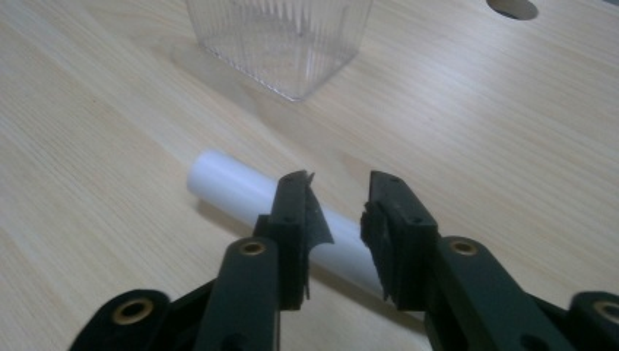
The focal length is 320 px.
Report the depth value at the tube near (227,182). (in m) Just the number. 0.152
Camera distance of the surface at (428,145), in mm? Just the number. 202
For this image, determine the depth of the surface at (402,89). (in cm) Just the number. 22.7
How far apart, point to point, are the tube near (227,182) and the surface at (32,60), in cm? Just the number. 18.1
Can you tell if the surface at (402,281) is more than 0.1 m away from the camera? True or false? false
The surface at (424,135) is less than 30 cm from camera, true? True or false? true
